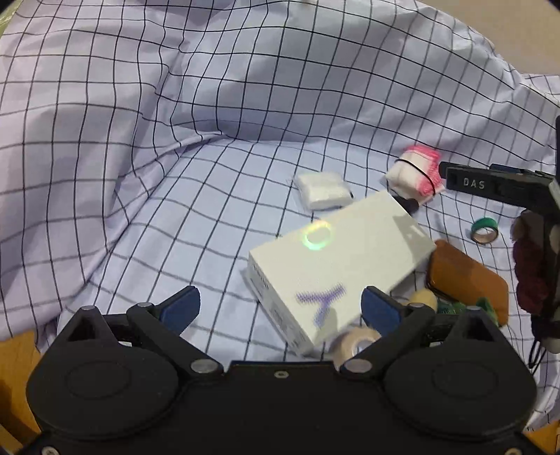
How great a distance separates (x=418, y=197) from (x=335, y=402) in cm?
37.8

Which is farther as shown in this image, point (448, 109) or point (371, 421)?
point (448, 109)

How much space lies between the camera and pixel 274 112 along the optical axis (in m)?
0.357

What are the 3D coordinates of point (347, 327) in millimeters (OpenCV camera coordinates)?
(65, 101, 241)

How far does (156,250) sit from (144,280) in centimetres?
4.0

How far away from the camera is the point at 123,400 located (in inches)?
1.55

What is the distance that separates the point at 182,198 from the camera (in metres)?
0.315

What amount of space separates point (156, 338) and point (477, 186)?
25.5 cm

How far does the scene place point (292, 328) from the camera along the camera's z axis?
22.2 centimetres

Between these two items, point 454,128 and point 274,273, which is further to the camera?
point 454,128

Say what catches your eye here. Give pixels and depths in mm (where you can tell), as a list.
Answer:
- checked cloth [140,140]: 269 mm
- white box [336,259]: 249 mm
- brown pouch [466,280]: 295 mm
- beige tape roll [354,345]: 230 mm
- beige ball [424,301]
- green plush [484,306]

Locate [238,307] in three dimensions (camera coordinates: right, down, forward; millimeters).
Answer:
(-45, 84, 258)

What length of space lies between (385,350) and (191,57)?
0.434 meters

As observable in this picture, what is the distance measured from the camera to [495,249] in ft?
1.185

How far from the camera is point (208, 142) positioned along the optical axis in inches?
15.08

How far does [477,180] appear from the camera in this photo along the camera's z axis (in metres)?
0.184

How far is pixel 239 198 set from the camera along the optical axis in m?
0.339
